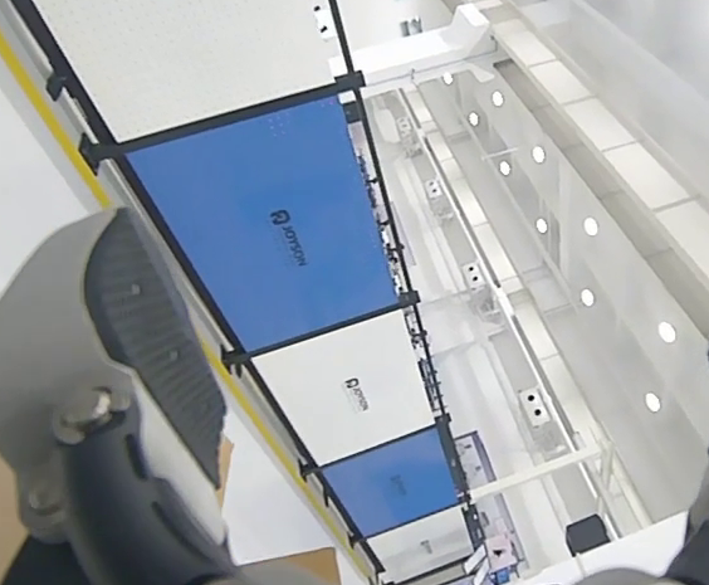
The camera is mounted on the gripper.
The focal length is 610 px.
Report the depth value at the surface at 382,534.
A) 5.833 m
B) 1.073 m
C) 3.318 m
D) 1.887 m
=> A
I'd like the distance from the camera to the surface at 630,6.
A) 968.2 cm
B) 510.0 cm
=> A
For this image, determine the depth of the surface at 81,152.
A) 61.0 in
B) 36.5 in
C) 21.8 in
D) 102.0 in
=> D
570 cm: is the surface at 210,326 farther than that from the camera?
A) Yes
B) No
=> B
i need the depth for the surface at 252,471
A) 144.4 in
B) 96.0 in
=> A
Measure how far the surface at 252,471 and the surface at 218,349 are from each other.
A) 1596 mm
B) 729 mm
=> B
